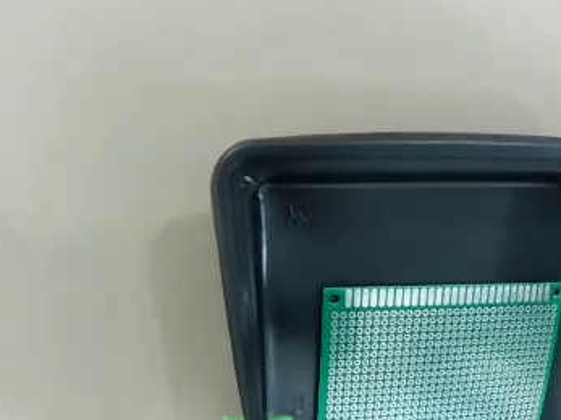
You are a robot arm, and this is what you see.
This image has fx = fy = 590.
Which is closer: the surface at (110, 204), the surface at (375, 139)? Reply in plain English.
Looks like the surface at (375, 139).
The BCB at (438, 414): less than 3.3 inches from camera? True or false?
False.
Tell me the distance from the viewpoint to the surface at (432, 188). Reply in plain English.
The camera is 5.8 inches from the surface at (432, 188).
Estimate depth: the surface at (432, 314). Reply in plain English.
Depth: 6.0 inches.
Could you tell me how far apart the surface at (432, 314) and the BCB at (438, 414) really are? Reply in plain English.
Around 1.3 inches, point to point.
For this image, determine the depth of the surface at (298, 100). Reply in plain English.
6.1 inches.
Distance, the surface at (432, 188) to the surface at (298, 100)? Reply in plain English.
Close to 1.7 inches.
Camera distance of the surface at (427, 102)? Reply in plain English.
The camera is 6.2 inches from the surface at (427, 102).
